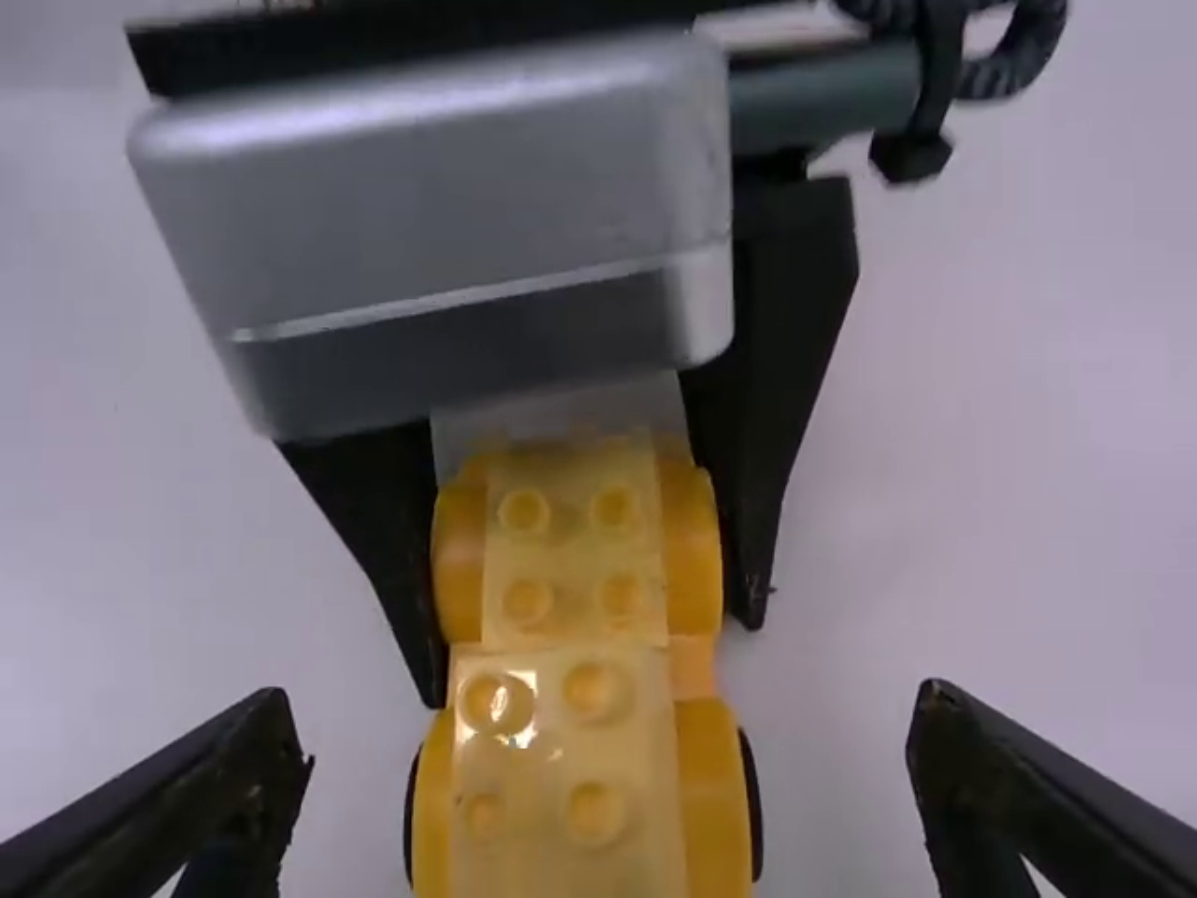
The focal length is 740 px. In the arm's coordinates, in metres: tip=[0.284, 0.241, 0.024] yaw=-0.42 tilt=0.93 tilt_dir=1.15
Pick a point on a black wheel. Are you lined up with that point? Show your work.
Black wheel: pixel (745, 747)
Where the gripper would land if it went straight down: (607, 743)
Gap right in the picture ≈ 0.025 m
Gap up in the picture ≈ 0.001 m
Picture right, in the arm's axes = (cos(yaw), sin(yaw)) = (cos(-0.42), sin(-0.42)) = (0.913, -0.408)
Picture up, in the arm's axes = (-sin(yaw), cos(yaw)) = (0.408, 0.913)
Move = gap right · picture right + gap up · picture up = 0.025 · (0.913, -0.408) + 0.001 · (0.408, 0.913) = (0.023, -0.009) m
New position = tip + move = (0.284, 0.241) + (0.023, -0.009) = (0.307, 0.232) m
Length of the move = √(0.023² + (-0.009)²) = 0.025 m
Lined up (within 0.02 m)? 0.025 ≥ 0.02, so no
